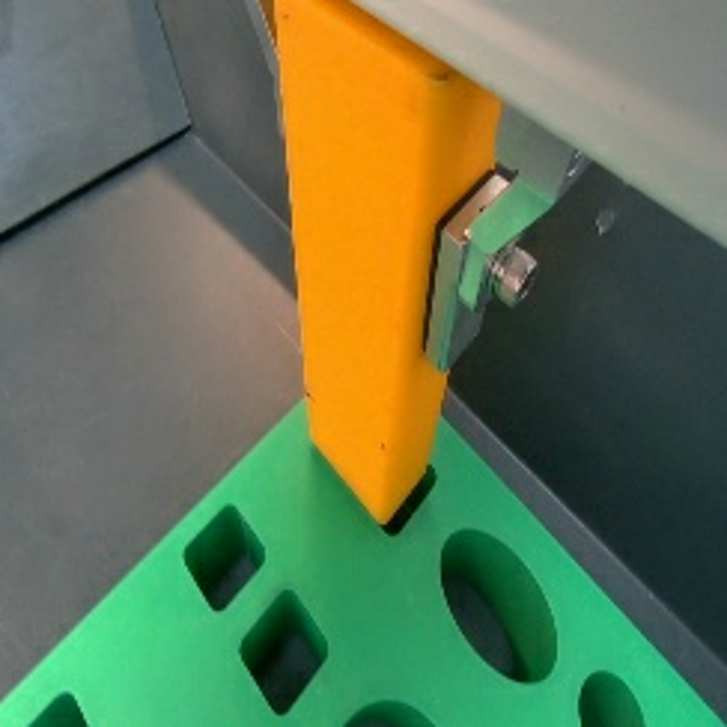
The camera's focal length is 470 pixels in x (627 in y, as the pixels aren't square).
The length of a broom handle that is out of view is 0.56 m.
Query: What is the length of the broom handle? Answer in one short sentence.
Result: The broom handle is 0.56 m long.
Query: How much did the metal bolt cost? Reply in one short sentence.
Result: I can't tell its price from the photo.
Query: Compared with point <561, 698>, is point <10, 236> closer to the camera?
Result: no
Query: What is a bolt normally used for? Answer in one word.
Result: Fastening
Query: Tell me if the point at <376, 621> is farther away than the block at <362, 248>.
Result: yes
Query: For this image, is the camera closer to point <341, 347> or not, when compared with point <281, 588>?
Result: yes
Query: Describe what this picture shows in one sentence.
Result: An orange rectangular bar with a metal bracket and bolt on its side stands in a green panel with round and square holes, surrounded by dark grey surfaces.
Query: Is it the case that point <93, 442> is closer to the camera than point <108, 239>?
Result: yes
